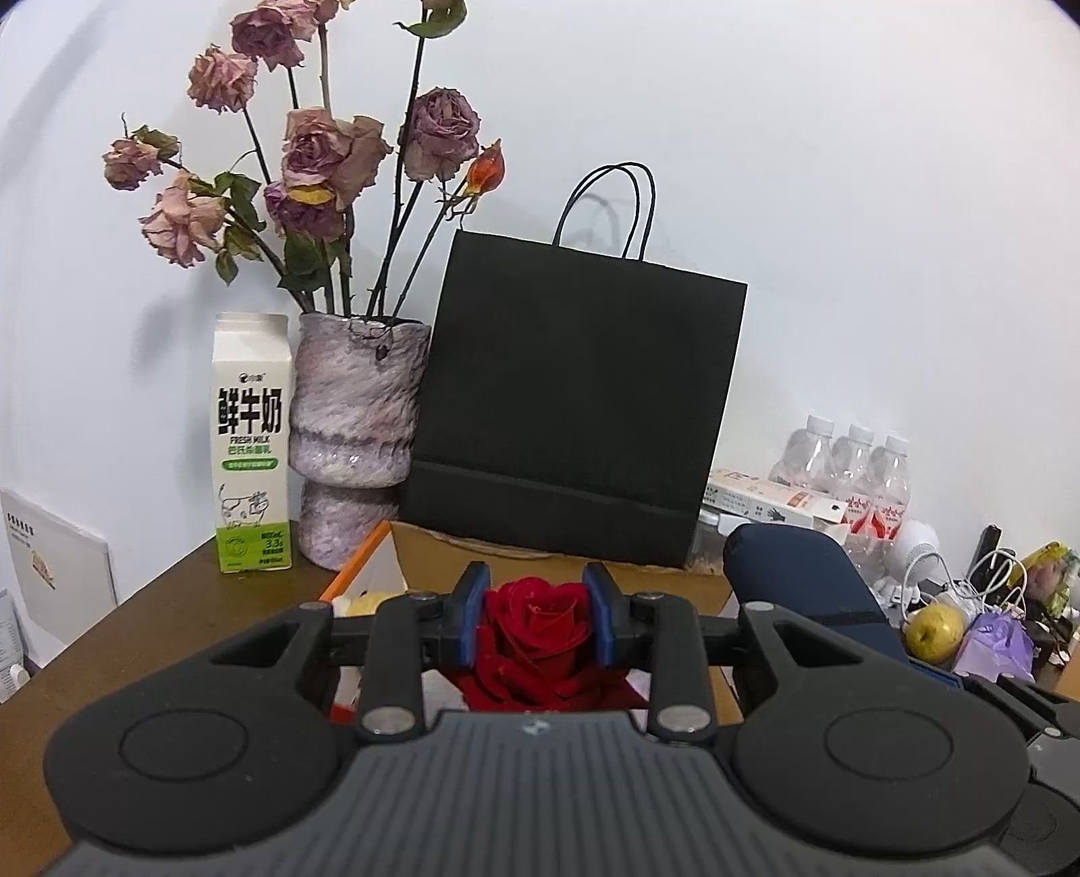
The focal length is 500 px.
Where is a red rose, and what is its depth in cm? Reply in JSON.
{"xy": [537, 625], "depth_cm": 12.5}
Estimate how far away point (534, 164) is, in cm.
47.3
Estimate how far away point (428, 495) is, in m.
0.435
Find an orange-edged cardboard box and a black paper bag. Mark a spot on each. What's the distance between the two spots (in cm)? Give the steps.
Orange-edged cardboard box: at (433, 560), depth ~ 43.4 cm
Black paper bag: at (574, 412), depth ~ 41.7 cm
Gap across the image ~ 17.9 cm
Depth gap = 43.4 - 41.7 = 1.7 cm
Straight-line distance = sqrt(gap across the image**2 + depth gap**2) = sqrt(17.9**2 + 1.7**2) = 18.0 cm
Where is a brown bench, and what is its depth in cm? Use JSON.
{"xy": [136, 621], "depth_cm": 29.1}
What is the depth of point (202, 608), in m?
0.339
